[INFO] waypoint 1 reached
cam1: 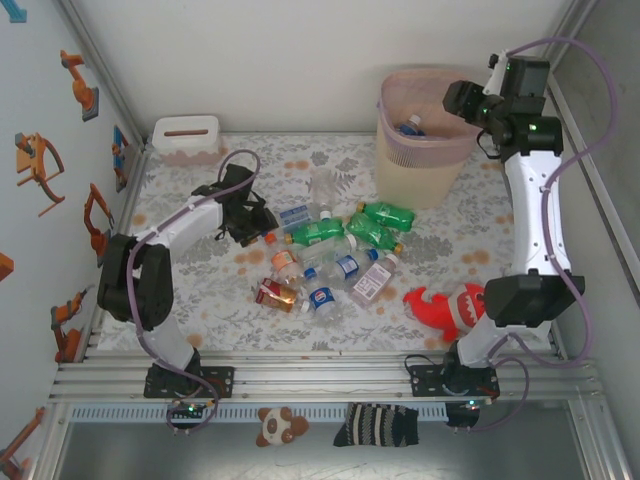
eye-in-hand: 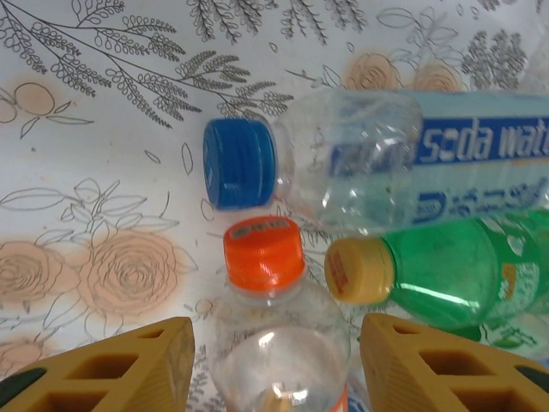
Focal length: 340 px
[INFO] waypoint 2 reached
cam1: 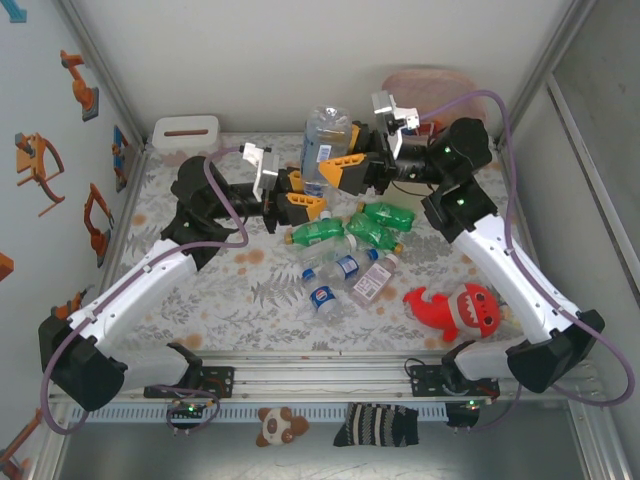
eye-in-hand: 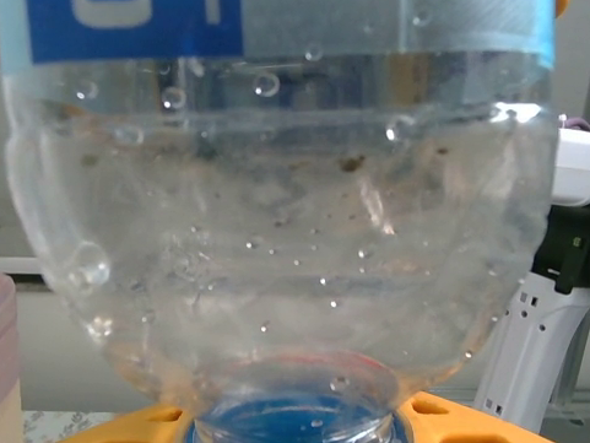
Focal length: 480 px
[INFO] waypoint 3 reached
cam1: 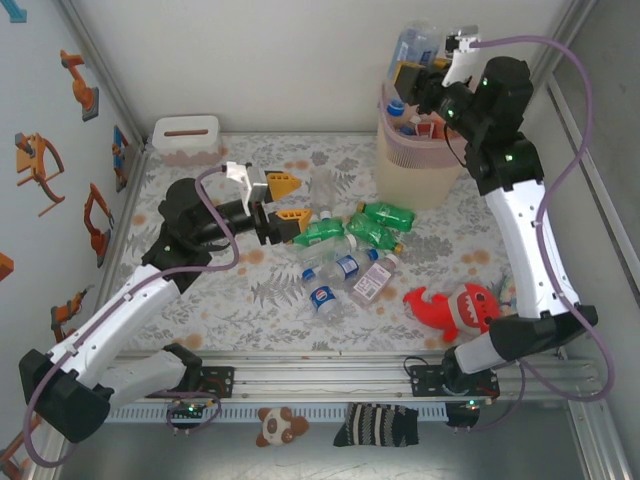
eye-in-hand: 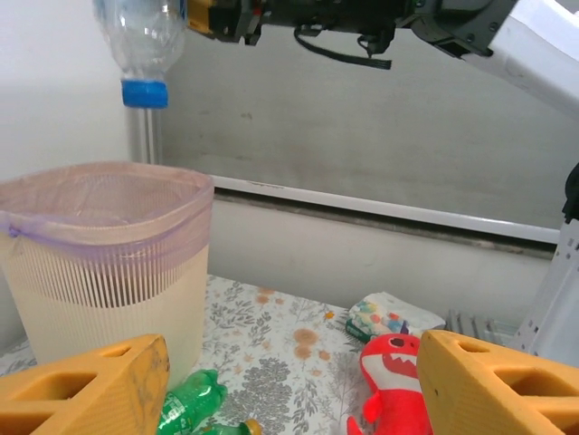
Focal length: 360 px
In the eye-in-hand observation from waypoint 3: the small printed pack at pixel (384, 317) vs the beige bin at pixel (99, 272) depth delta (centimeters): 27
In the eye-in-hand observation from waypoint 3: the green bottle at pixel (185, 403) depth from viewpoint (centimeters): 45
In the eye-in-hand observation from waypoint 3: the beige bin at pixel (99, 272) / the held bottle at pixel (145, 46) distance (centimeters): 24
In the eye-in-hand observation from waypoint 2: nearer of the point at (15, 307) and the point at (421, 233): point at (421, 233)
